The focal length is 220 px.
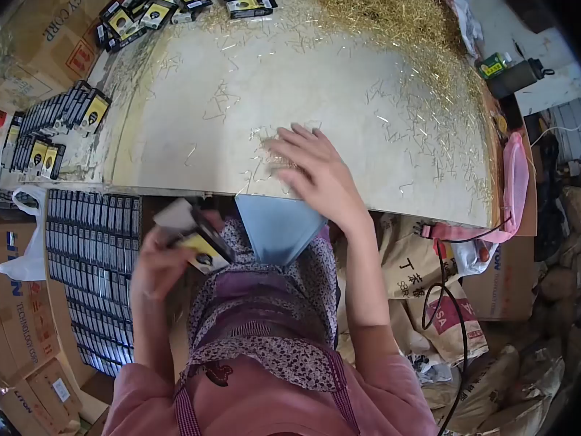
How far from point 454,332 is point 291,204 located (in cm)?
80.9

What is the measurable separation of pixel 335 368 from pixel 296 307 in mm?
196

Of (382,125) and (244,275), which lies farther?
(244,275)

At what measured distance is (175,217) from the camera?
8.78 inches

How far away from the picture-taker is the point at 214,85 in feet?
0.995

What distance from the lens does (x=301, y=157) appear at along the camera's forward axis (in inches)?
10.77

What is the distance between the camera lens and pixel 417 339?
715mm

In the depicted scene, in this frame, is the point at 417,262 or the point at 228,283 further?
the point at 417,262

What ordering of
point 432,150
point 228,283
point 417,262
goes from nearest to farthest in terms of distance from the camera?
1. point 432,150
2. point 228,283
3. point 417,262

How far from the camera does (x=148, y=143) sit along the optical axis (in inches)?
11.30

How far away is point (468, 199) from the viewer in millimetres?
365

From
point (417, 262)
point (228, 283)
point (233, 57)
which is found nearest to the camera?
point (233, 57)

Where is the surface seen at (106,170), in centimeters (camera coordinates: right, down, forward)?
(-30.7, -8.4, 27.5)

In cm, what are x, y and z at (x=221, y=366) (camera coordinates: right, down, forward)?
(-7.6, 17.0, 20.4)

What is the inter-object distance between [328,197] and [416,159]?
0.697 feet

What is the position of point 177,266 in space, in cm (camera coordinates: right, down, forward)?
(-14.1, 6.0, 25.0)

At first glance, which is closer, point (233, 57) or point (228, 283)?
point (233, 57)

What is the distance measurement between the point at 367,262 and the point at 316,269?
0.768 ft

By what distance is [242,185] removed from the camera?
1.013 feet

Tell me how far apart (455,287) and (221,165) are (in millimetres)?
1076

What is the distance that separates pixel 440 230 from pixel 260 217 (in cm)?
47.4

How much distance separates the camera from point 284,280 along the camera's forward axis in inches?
19.41

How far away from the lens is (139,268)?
0.749ft
